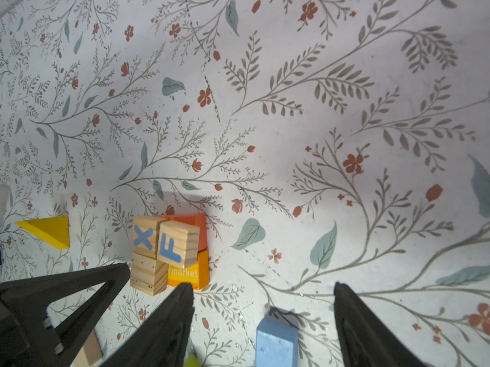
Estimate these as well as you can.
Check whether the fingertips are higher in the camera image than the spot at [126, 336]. Yes.
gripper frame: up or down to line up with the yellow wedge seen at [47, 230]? Down.
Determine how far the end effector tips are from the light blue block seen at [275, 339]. ~7.7 centimetres.
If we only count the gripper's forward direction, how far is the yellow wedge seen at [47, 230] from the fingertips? ~14.5 centimetres.
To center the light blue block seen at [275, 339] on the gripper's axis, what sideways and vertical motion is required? Right: 1.0 centimetres, down: 7.3 centimetres.
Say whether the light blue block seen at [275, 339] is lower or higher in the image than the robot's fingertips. Lower.
